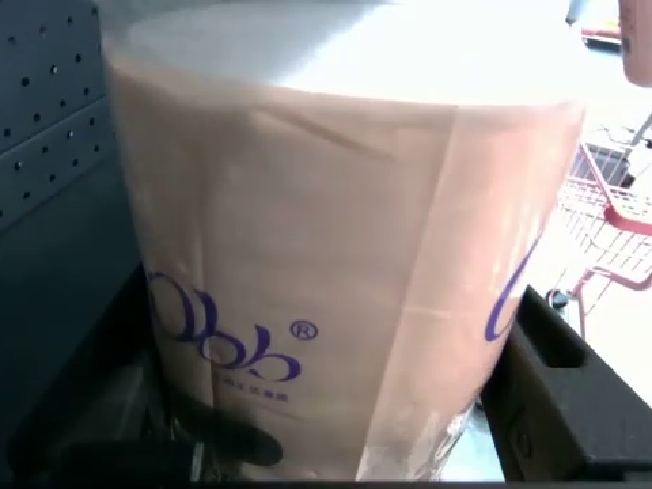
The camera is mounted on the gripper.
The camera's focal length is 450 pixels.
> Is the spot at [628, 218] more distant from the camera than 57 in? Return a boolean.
False
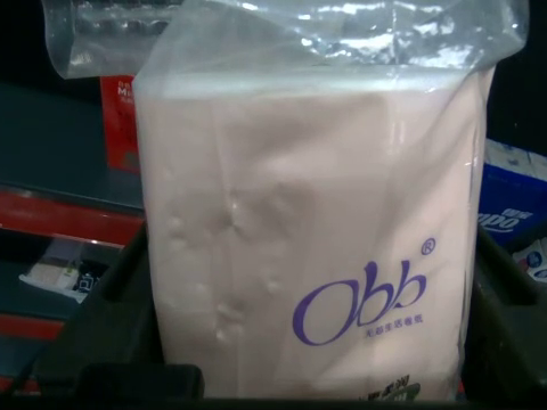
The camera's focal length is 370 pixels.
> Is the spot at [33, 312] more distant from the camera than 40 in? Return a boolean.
False
